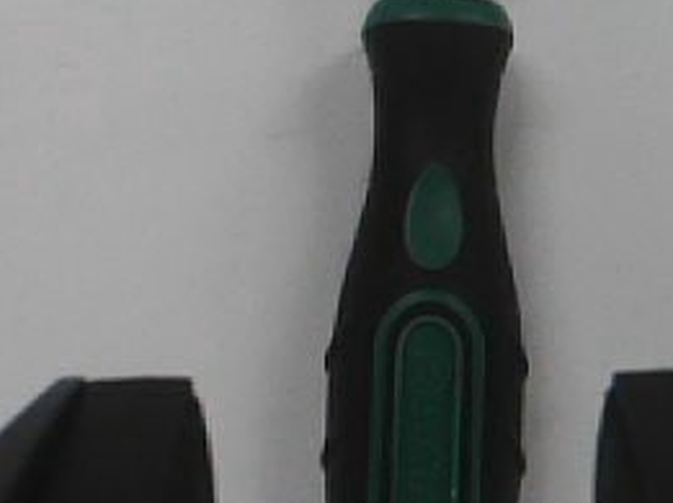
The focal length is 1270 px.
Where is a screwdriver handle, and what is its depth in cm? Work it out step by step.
Pixel: (421, 455)
Edges: (331, 347), (522, 353)
Apparent size = sqrt((522 - 331)^2 + (353 - 347)^2) = 191 px
True size ≈ 3.0 cm
Depth = focal length * true size / apparent size = 1270 * 3.0 / 191 = 19.9 cm
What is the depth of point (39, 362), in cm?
22.8
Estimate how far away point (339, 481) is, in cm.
19.6
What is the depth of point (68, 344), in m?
0.229
